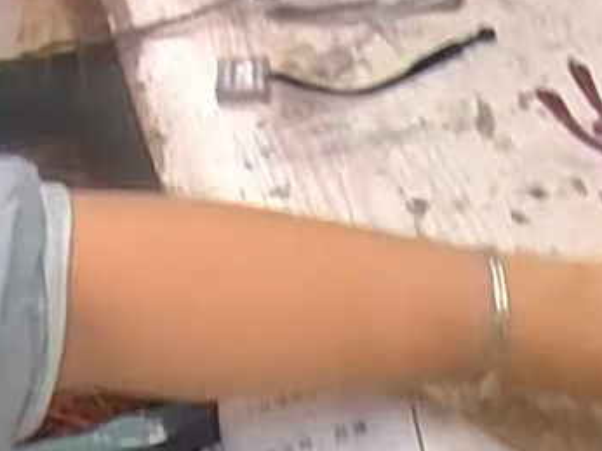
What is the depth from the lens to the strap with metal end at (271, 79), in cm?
59.1
